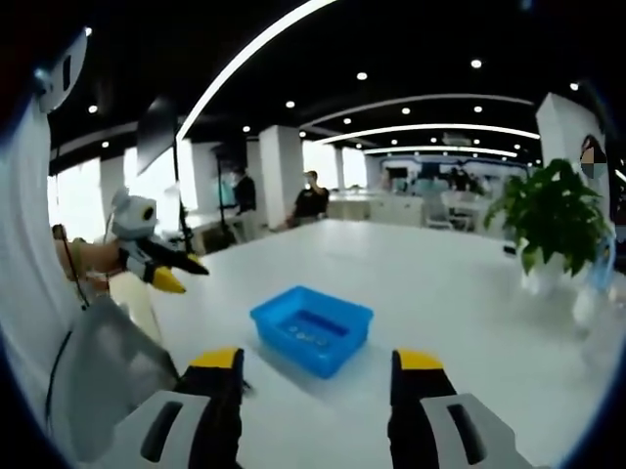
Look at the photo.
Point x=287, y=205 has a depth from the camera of 4.01 m.
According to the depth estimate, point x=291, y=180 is 4.01 m from the camera.
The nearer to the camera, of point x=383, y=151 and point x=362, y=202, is point x=362, y=202.
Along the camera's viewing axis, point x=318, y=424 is 0.17 m out.
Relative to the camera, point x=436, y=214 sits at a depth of 1.80 m.
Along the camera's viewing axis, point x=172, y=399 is 0.05 m out.
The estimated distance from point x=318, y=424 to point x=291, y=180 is 4.19 m.
